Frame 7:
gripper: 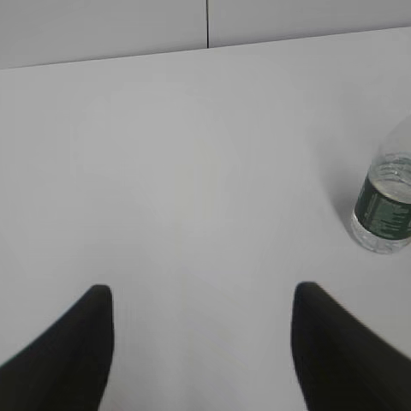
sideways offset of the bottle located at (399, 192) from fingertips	Right by 16.7 cm
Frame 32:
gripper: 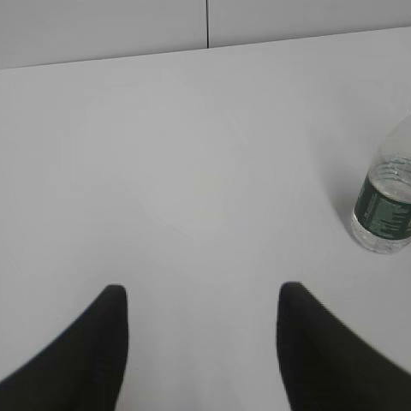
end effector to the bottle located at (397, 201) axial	23.1 cm
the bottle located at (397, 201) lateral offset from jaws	Right by 16.6 cm
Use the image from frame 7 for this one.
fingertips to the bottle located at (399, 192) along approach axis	23.2 cm
